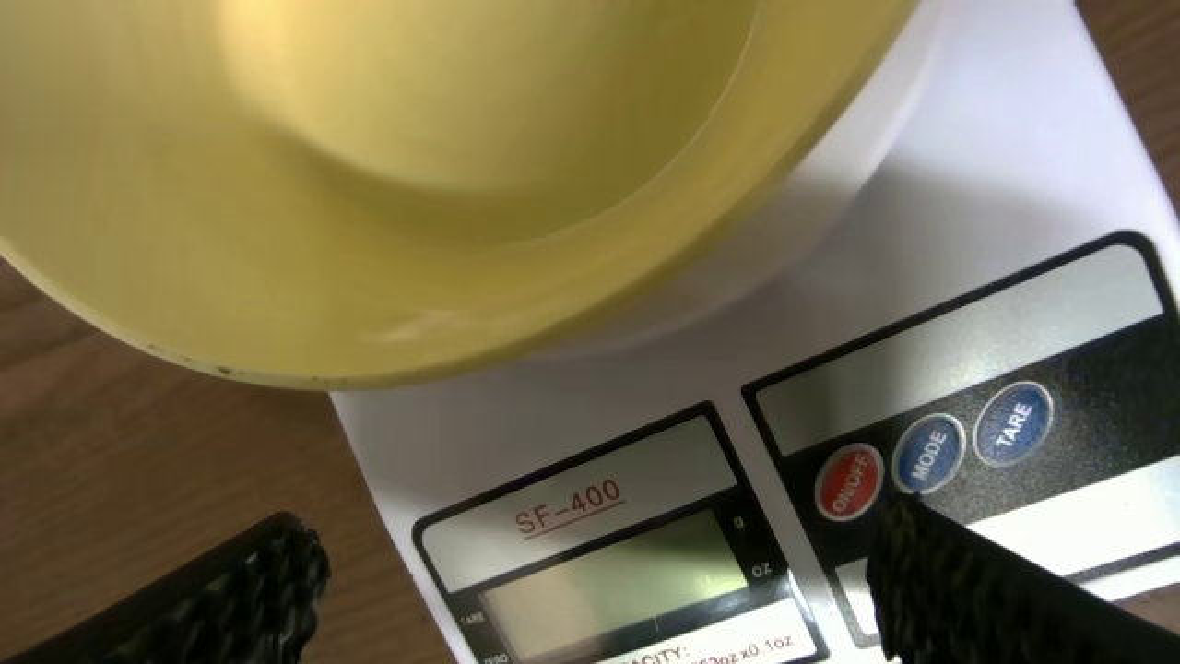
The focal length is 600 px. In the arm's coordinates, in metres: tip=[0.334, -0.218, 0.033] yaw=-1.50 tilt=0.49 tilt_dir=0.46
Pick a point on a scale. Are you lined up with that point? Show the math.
Scale: pixel (629, 495)
Going straight down, the gripper lands at: (612, 504)
Offset right in the image ~ 0.003 m
Offset up in the image ~ 0.002 m
Image right, in the arm's axes = (cos(yaw), sin(yaw)) = (cos(-1.50), sin(-1.50)) = (0.071, -0.997)
Image up, in the arm's axes = (-sin(yaw), cos(yaw)) = (0.997, 0.071)
Move = offset right * image right + offset up * image up = 0.003 * (0.071, -0.997) + 0.002 * (0.997, 0.071) = (0.002, -0.003) m
Target = tip + move = (0.334, -0.218) + (0.002, -0.003) = (0.336, -0.221) m
Length of the move = sqrt(0.002**2 + (-0.003)**2) = 0.004 m
Lined up (within 0.02 m)? 0.004 < 0.02, so yes
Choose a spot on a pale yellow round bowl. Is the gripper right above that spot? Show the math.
Pale yellow round bowl: pixel (342, 190)
Going straight down, the gripper lands at: (612, 504)
Offset right in the image ~ -0.042 m
Offset up in the image ~ 0.057 m
Image right, in the arm's axes = (cos(yaw), sin(yaw)) = (cos(-1.50), sin(-1.50)) = (0.071, -0.997)
Image up, in the arm's axes = (-sin(yaw), cos(yaw)) = (0.997, 0.071)
Move = offset right * image right + offset up * image up = -0.042 * (0.071, -0.997) + 0.057 * (0.997, 0.071) = (0.054, 0.046) m
Target = tip + move = (0.334, -0.218) + (0.054, 0.046) = (0.388, -0.172) m
Length of the move = sqrt(0.054**2 + 0.046**2) = 0.071 m
Lined up (within 0.02 m)? 0.071 >= 0.02, so no
